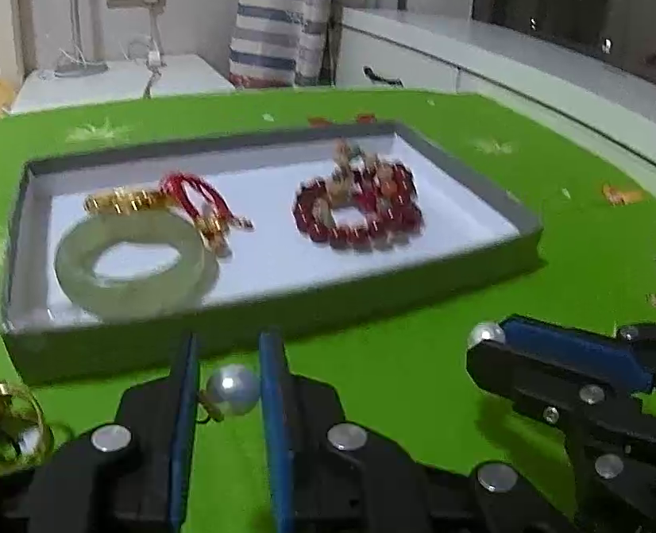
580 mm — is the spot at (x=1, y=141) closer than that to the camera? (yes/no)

Yes.

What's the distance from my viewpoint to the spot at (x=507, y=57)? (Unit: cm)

Depth: 60.2 cm.

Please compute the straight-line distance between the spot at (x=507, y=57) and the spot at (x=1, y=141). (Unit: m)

Roughly 0.624 m in a straight line.

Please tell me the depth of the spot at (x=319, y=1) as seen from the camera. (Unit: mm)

Estimated at 917 mm.

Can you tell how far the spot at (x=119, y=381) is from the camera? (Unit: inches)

That's 7.5 in.

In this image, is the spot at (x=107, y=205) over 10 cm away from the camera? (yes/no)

Yes.

